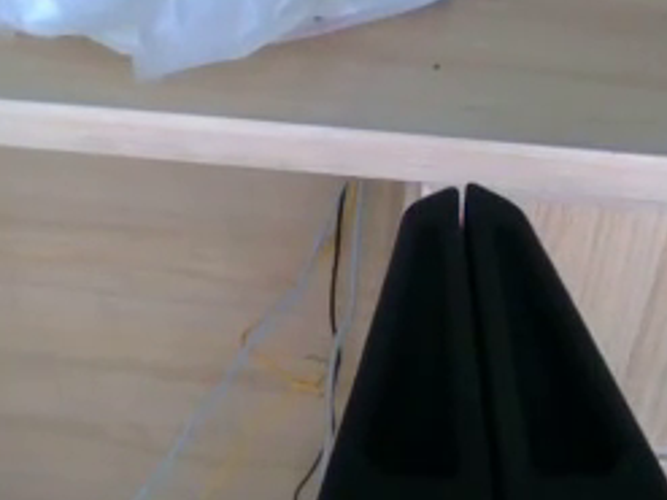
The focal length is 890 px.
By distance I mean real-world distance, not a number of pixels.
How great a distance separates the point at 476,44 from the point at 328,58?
0.06 m

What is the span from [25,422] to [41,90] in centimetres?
85.4

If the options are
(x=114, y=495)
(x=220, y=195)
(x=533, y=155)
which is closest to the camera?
(x=533, y=155)

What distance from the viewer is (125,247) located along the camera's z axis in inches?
35.26

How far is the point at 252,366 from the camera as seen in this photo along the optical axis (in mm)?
985

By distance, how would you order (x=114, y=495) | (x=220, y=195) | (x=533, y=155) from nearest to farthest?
1. (x=533, y=155)
2. (x=220, y=195)
3. (x=114, y=495)

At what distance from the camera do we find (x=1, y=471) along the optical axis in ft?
3.75

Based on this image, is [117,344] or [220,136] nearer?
[220,136]

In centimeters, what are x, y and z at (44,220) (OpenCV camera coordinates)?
(-28.5, -2.7, 88.3)

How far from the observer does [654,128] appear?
30.5 centimetres

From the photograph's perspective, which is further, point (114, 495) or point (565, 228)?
point (114, 495)

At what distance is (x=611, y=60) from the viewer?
339 millimetres

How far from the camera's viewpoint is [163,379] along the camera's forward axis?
101.1cm

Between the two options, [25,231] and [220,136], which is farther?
[25,231]

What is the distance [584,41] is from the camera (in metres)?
0.35

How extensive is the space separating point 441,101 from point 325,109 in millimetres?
42

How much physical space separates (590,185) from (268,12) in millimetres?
118

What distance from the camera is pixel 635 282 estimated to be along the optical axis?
1.011ft

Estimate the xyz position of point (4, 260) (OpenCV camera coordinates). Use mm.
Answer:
(-338, 13, 921)

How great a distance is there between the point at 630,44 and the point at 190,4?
18.2 cm

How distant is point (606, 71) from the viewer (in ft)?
1.09

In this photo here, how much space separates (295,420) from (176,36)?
0.81 metres

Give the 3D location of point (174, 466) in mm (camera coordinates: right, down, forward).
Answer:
(-200, 271, 1108)
